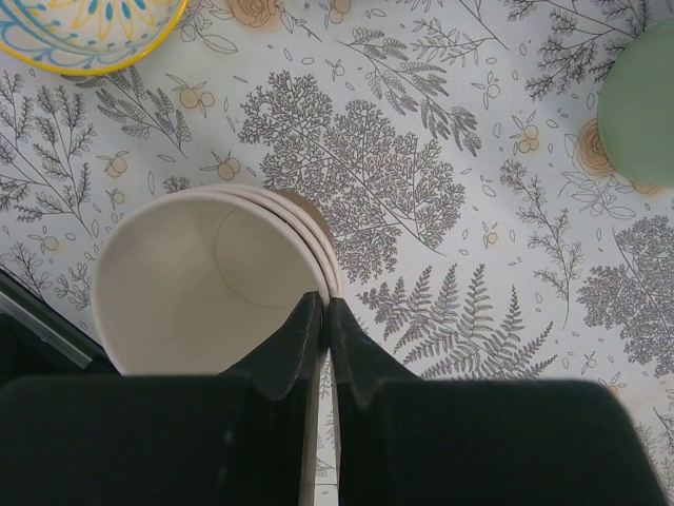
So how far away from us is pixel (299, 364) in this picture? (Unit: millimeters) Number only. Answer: 84
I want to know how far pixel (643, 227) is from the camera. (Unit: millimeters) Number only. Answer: 285
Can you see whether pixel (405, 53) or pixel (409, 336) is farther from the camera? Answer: pixel (409, 336)
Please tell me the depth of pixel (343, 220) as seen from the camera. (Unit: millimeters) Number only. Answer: 272
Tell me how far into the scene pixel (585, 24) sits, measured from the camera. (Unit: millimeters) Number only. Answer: 251
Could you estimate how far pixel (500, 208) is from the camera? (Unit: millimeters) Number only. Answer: 276
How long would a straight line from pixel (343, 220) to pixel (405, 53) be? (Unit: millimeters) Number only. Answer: 109
